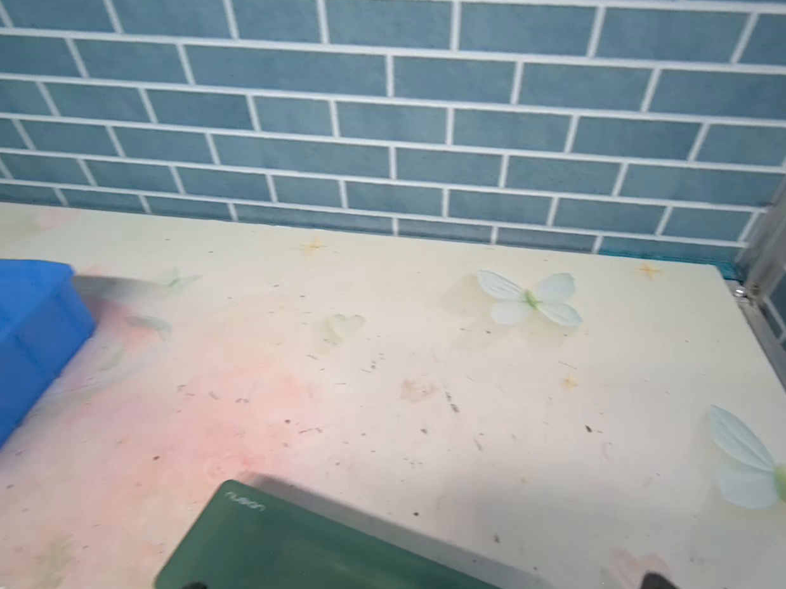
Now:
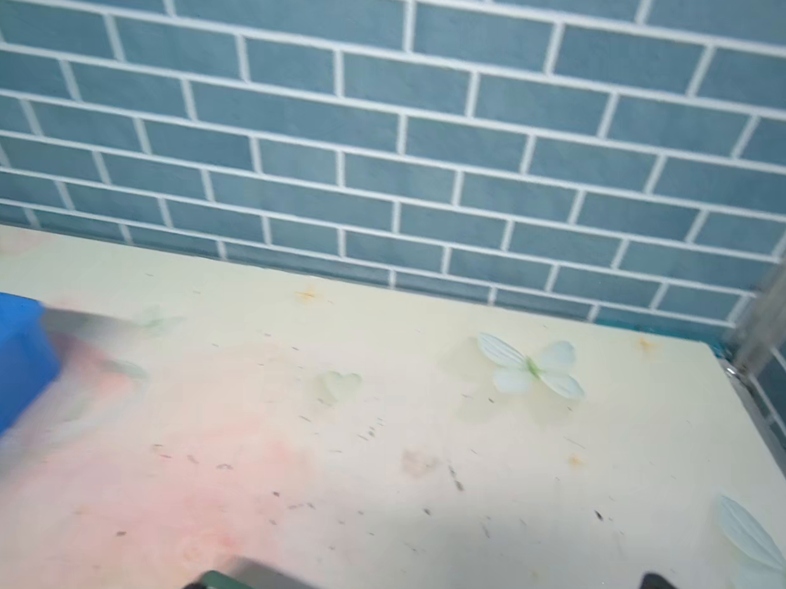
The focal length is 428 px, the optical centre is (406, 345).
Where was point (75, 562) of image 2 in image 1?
[120, 480]
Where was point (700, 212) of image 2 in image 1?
[701, 127]
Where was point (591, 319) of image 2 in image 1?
[596, 250]
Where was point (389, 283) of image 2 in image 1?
[392, 230]
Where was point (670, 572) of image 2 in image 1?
[655, 475]
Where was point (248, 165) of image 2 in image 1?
[248, 124]
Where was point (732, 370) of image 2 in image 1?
[742, 291]
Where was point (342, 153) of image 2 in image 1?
[334, 103]
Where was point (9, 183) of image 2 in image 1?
[37, 165]
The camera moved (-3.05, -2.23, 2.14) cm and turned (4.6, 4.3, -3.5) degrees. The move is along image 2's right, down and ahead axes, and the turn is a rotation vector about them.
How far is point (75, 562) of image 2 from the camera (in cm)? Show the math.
Match in image 1: (120, 480)
Lens distortion: small, but non-square pixels can throw off triangulation
Depth by eye ≈ 25.9 cm
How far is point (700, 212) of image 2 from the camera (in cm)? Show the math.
Match in image 1: (701, 127)
Lens distortion: small, but non-square pixels can throw off triangulation
Depth by eye ≈ 43.9 cm
